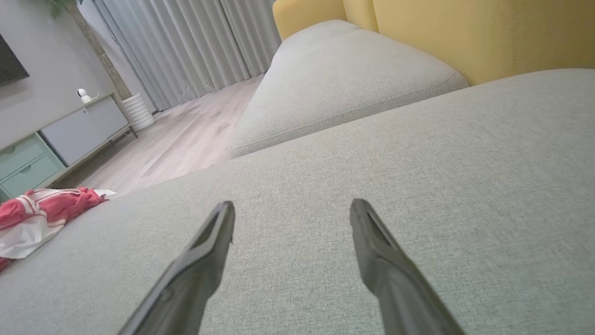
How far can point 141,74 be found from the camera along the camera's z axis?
3.774 metres

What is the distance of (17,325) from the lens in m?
0.274

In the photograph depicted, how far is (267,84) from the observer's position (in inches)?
40.00

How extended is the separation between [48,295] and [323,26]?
2.165 m

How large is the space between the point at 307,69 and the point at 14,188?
80.94 inches

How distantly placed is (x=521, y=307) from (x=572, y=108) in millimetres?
249

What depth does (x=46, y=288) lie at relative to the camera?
313 millimetres

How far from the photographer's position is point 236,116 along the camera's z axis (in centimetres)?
229.1

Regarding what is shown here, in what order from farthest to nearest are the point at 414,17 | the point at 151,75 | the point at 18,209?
the point at 151,75 → the point at 414,17 → the point at 18,209

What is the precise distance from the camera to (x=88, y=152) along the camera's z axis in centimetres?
232.7

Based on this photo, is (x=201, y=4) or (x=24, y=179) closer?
(x=24, y=179)

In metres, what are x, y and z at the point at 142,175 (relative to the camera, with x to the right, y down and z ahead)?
(-1.027, 0.050, 1.851)

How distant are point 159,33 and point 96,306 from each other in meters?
4.039

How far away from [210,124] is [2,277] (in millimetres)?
2057

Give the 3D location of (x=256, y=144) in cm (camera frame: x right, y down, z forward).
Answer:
(-9.3, -5.0, 64.3)

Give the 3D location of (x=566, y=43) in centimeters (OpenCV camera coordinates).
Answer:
(44.1, -20.3, 47.3)

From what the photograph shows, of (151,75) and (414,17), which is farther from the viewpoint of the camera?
(151,75)

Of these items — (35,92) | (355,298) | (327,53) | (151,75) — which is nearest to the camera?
(355,298)

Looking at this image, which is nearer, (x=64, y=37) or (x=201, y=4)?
(x=64, y=37)

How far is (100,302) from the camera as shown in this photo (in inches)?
10.20

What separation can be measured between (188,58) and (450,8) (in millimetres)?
3656

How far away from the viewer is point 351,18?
214.3cm

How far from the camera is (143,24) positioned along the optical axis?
3.498m
